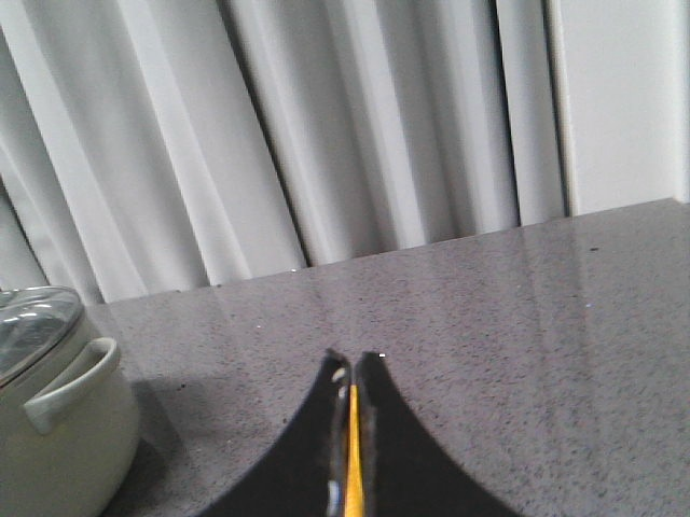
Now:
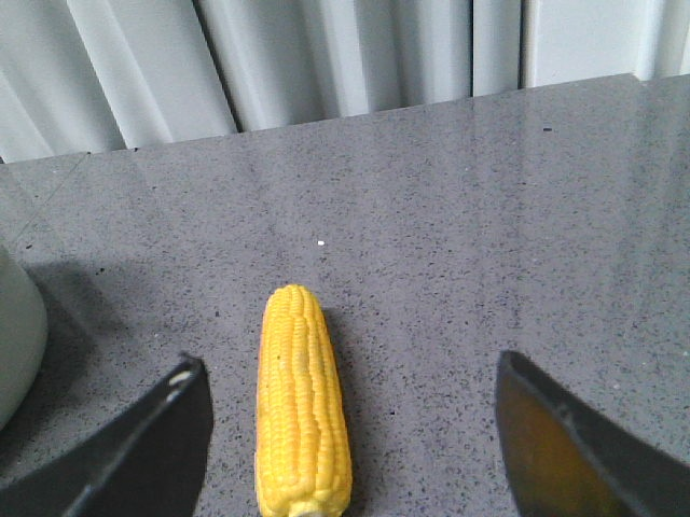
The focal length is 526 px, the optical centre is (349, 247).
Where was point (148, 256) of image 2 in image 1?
[224, 373]
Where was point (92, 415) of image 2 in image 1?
[167, 514]
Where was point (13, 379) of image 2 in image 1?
[102, 474]
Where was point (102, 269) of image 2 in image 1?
[184, 385]
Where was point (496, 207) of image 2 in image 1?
[549, 317]
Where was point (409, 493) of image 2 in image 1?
out of view
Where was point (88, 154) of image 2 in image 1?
[177, 292]
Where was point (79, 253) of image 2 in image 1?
[164, 373]
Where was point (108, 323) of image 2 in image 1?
[186, 432]
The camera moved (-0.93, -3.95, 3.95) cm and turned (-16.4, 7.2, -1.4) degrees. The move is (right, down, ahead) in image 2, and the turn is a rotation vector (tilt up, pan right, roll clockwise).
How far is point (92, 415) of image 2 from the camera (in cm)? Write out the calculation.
Match in image 1: (167, 514)
Lens distortion: small
Without the rotation = (167, 514) rotated by (16.4, -7.2, 1.4) degrees = (106, 348)
Shift in y = 348 - 415 = -67 px
Pixels from centre = 348 - 247 = 101 px
Depth = (focal length * move down - pixels from centre * move ahead) / shift = (526 * (-3.95) - 101 * 3.95) / (-67) = (-2077.7 - 398.95) / (-67) = -2476.65 / (-67) = 37.0 cm
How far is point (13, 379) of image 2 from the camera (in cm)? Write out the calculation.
Match in image 1: (102, 474)
Lens distortion: small
Without the rotation = (102, 474) rotated by (16.4, -7.2, 1.4) degrees = (35, 313)
Shift in y = 313 - 379 = -66 px
Pixels from centre = 313 - 247 = 66 px
Depth = (focal length * move down - pixels from centre * move ahead) / shift = (526 * (-3.95) - 66 * 3.95) / (-66) = (-2077.7 - 260.7) / (-66) = -2338.4 / (-66) = 35.4 cm
